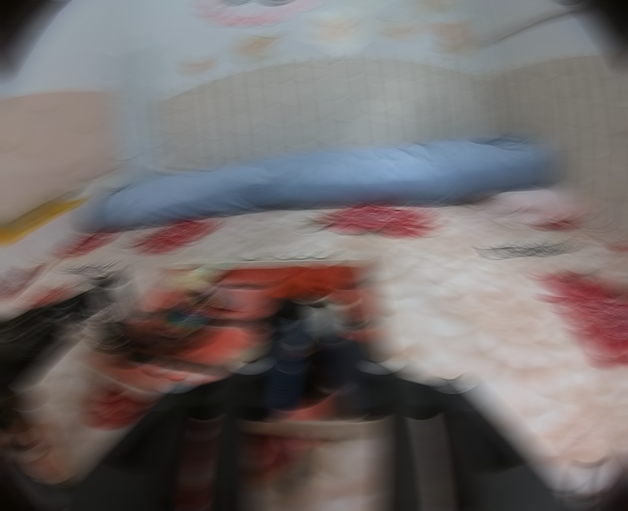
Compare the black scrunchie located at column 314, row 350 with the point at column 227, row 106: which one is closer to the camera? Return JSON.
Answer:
{"result": "black scrunchie located at column 314, row 350"}
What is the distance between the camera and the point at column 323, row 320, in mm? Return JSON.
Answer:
{"result_mm": 129}
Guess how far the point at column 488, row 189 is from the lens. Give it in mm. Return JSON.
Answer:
{"result_mm": 599}
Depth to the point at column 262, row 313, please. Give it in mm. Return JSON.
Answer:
{"result_mm": 290}
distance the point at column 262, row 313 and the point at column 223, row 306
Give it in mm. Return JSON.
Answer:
{"result_mm": 58}
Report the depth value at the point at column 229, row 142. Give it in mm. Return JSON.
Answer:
{"result_mm": 1035}
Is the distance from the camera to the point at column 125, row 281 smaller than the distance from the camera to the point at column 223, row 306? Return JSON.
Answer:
{"result": false}
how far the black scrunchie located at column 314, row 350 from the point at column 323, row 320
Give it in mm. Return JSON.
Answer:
{"result_mm": 23}
